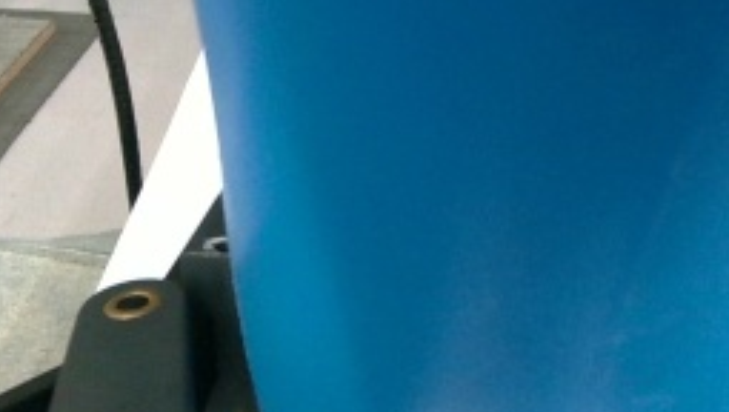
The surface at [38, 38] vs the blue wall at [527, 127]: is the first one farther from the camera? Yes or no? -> Yes
